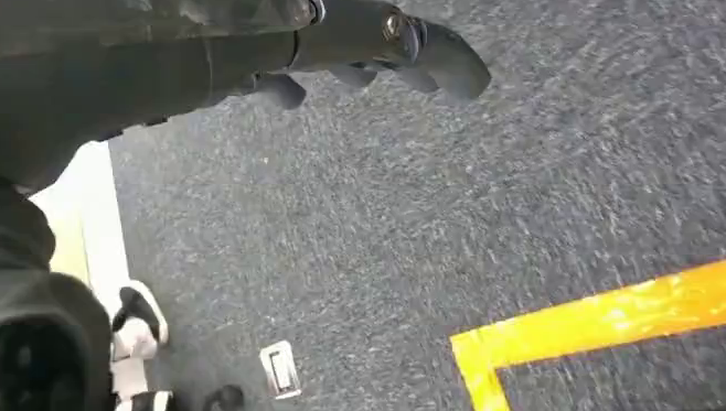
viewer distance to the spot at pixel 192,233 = 1347mm
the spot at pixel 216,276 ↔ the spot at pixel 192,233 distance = 175mm
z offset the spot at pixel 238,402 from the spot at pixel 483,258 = 506mm
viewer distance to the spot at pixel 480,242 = 673mm
